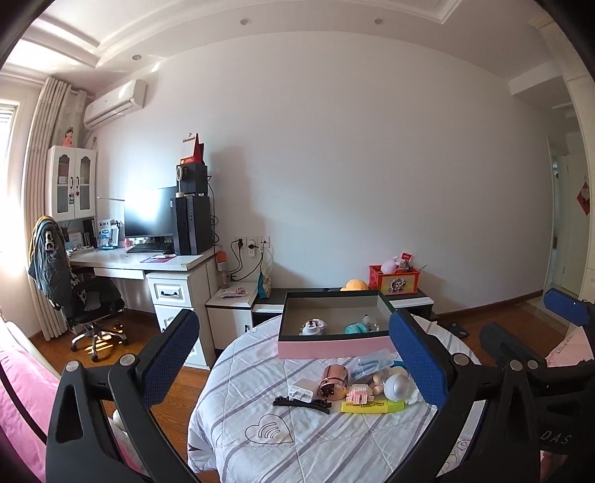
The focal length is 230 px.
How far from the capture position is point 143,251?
1472mm

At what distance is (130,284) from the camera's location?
1.831 metres

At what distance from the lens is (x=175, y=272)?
45.23 inches

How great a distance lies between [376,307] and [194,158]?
1343 millimetres

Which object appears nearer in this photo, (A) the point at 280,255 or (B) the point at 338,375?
(B) the point at 338,375

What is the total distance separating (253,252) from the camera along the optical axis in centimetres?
164.1

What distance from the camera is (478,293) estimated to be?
1.646m

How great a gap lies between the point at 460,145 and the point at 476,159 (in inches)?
8.72

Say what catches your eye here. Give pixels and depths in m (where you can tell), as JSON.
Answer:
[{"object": "pink box", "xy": [335, 348], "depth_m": 0.431}, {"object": "office chair", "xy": [74, 294]}, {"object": "round table", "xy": [298, 438], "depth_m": 0.235}, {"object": "copper cup", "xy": [333, 381], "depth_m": 0.316}, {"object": "white desk", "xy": [118, 258], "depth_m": 1.306}]

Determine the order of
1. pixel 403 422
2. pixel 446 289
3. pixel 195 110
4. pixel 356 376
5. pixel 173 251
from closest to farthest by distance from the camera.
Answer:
1. pixel 403 422
2. pixel 356 376
3. pixel 173 251
4. pixel 195 110
5. pixel 446 289

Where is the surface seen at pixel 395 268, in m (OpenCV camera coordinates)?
(0.712, 0.167, 1.470)

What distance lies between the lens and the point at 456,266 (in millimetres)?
1617

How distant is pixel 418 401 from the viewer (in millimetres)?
271

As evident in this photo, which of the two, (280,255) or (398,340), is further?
(280,255)

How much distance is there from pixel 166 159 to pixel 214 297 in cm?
117.6

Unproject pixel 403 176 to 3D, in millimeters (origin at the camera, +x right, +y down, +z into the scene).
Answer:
(841, -518, 1537)

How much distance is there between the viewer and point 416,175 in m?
1.530

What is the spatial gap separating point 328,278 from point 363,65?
5.872 ft
